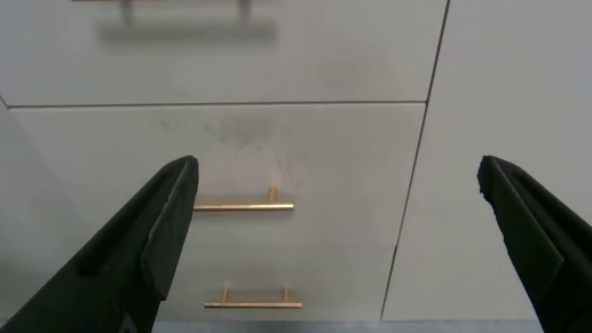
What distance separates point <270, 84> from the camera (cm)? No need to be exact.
32
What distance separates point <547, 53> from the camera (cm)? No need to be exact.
29
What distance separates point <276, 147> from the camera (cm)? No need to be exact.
37
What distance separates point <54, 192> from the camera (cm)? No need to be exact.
43
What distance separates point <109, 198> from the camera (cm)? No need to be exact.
43
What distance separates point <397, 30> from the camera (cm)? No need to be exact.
28
